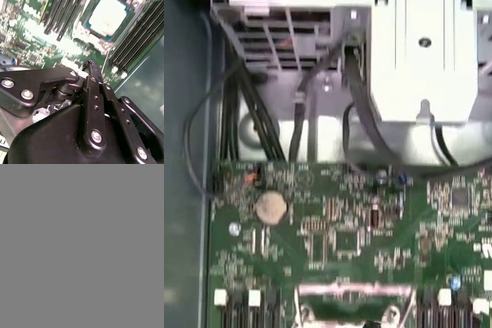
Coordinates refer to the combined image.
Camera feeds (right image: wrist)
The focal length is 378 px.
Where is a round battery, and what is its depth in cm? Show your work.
Location: (271, 206)
Opposite edges: (258, 219), (282, 196)
Apparent size = √((282 − 258)² + (219 − 196)²) = 33 px
Real size ≈ 2.1 cm
Depth = focal length × real size ÷ apparent size = 378 × 2.1 ÷ 33 = 24.1 cm
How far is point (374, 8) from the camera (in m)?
0.171
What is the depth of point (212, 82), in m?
0.242
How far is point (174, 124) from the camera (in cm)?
19.3
